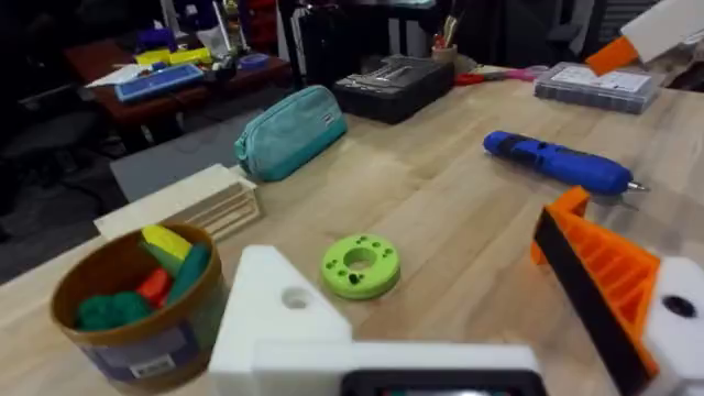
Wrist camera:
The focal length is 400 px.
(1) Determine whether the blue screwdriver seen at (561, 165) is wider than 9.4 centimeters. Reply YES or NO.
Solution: NO
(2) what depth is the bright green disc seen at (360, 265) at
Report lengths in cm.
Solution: about 46.4 centimeters
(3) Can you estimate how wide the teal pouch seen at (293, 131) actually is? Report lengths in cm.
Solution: about 10.8 centimeters
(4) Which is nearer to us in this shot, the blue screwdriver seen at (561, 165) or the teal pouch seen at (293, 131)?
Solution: the blue screwdriver
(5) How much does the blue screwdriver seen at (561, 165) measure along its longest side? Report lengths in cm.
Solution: about 20.5 centimeters
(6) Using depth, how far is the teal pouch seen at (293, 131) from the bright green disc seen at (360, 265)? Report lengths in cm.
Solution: about 29.9 centimeters
